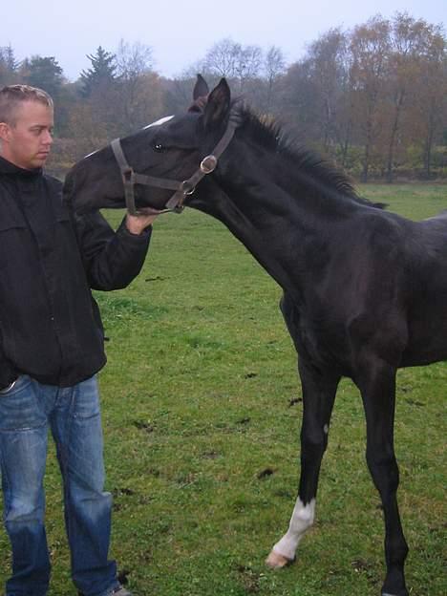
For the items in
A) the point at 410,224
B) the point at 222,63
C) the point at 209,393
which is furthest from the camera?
the point at 222,63

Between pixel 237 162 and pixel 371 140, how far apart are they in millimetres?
43453

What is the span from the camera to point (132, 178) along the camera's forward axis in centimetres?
284

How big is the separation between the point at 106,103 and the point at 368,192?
16.1 m

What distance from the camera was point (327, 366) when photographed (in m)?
3.25

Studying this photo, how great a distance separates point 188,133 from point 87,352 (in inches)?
42.7

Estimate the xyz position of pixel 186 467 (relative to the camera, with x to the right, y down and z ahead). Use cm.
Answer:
(-25, 118, 440)

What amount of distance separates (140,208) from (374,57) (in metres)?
49.5

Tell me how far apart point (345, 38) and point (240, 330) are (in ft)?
154

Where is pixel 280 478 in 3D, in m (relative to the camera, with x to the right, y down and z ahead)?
(0.38, 1.21, 4.26)

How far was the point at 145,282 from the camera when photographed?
426 inches

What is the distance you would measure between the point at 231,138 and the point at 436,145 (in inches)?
1840

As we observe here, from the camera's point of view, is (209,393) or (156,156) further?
(209,393)

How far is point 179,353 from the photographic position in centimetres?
674

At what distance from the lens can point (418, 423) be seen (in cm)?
517

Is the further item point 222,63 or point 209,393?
point 222,63

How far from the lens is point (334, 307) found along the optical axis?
9.96 ft

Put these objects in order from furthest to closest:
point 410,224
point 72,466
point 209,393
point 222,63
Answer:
point 222,63 > point 209,393 > point 410,224 > point 72,466

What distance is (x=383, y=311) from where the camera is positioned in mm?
3062

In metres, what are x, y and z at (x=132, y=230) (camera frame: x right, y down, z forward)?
(-0.39, -0.29, 2.74)

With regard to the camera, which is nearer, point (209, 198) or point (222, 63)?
point (209, 198)

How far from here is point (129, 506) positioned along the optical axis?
3936 millimetres

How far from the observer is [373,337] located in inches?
119
